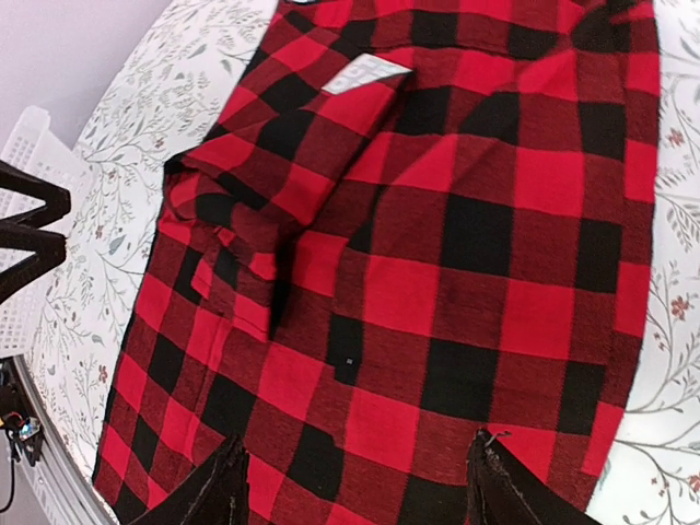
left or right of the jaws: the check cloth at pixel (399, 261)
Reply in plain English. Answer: Relative to my fingers, the check cloth is on my right.
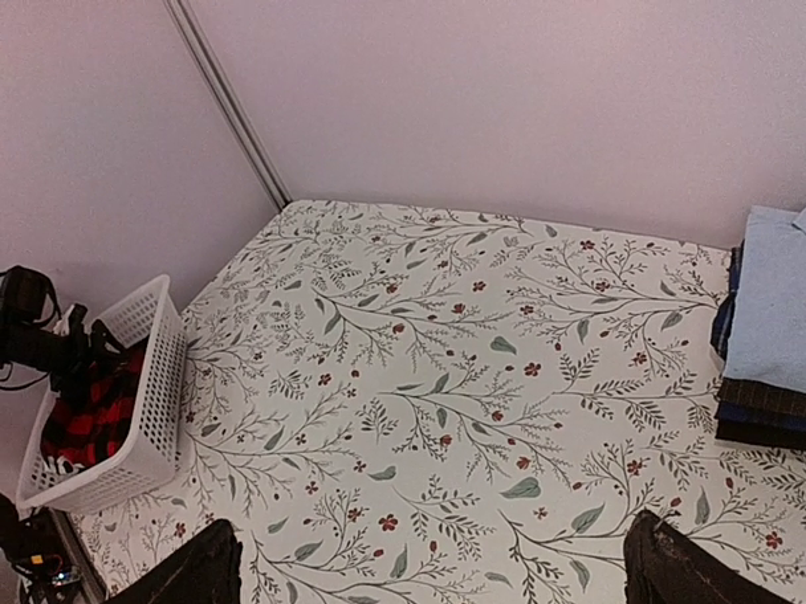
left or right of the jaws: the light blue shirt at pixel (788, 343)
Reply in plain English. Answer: Relative to my fingers, the light blue shirt is on my right.
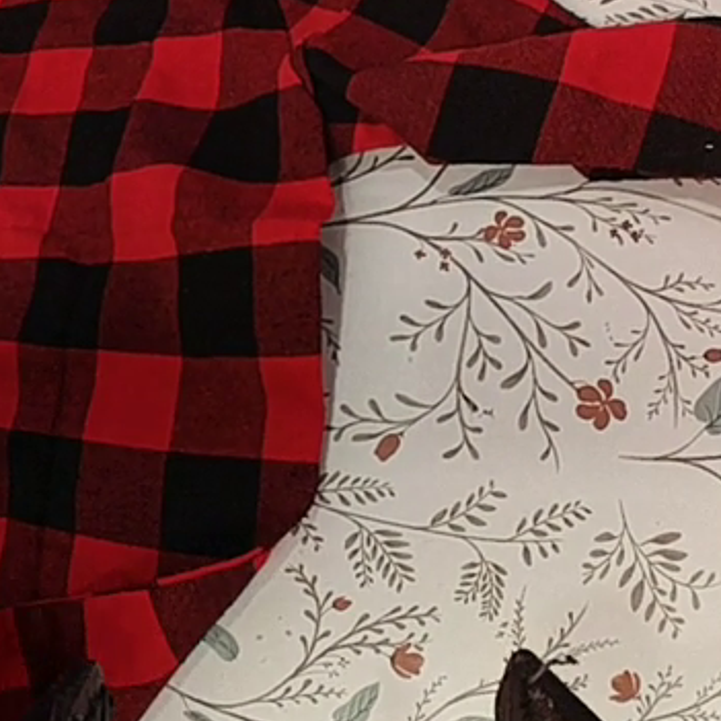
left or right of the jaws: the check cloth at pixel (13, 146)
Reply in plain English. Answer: Relative to my fingers, the check cloth at pixel (13, 146) is on my left.
